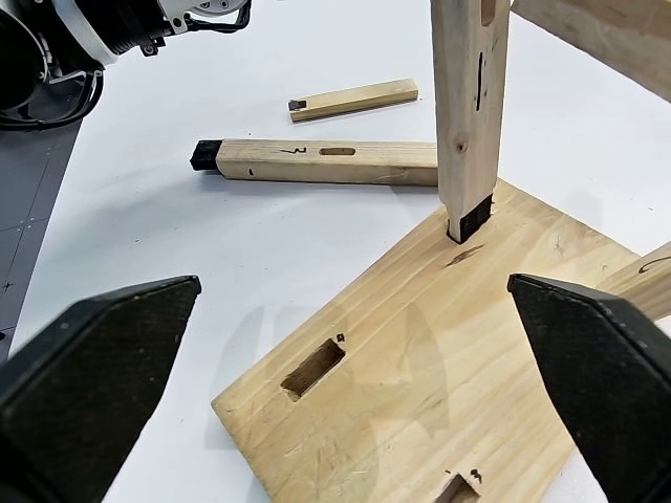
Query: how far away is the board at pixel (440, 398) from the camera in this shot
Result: Close to 158 millimeters.
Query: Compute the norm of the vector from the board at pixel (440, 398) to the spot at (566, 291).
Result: Somewhere around 102 millimeters.
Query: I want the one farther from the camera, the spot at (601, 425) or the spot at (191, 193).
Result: The spot at (191, 193) is the farther one.
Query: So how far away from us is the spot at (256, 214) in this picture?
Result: It's about 271 millimeters away.
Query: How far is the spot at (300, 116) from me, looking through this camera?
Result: The camera is 327 millimeters from the spot at (300, 116).
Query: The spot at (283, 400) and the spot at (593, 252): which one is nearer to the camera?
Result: Looks like the spot at (283, 400).
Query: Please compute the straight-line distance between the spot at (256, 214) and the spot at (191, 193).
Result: I get 70 millimeters.
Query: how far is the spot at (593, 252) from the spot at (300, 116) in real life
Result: My estimate is 280 millimeters.
